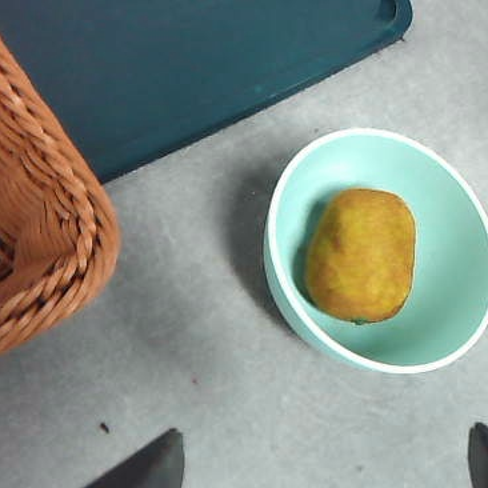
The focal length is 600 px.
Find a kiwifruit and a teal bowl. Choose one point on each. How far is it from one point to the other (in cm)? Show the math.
Kiwifruit: pixel (359, 256), depth ≈ 28.6 cm
Teal bowl: pixel (460, 291), depth ≈ 31.3 cm
Difference in the image plane ≈ 5.6 cm
Depth difference = 31.3 − 28.6 = 2.7 cm
Straight-line distance = √(difference in the image plane² + depth difference²) = √(5.6² + 2.7²) = 6.2 cm
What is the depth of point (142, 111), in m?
0.309
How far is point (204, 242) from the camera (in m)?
0.306
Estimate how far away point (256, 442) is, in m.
0.288
